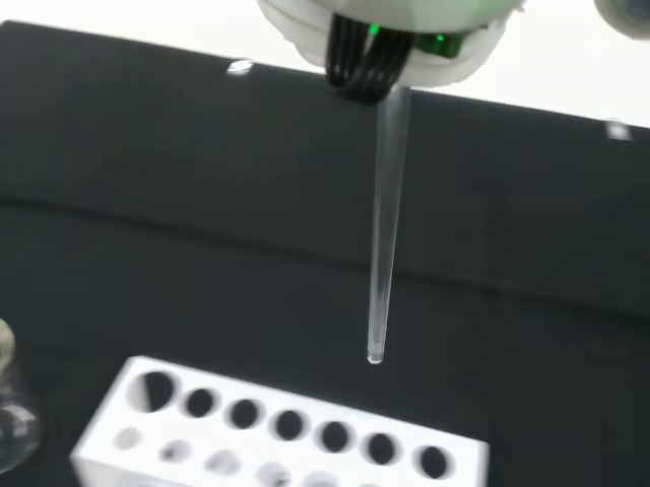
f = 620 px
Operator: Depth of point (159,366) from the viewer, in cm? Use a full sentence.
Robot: Point (159,366) is at a depth of 39.9 cm.
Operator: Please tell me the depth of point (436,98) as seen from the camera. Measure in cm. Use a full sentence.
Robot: The distance between the lens and point (436,98) is 81.2 cm.
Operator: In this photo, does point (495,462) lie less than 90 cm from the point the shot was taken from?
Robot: yep
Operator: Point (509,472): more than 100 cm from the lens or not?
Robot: nope
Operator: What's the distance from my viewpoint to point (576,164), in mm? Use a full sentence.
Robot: The camera sees point (576,164) at a depth of 736 mm.
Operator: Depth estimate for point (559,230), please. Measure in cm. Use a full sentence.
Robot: From the viewpoint of this photo, point (559,230) is 65.1 cm away.
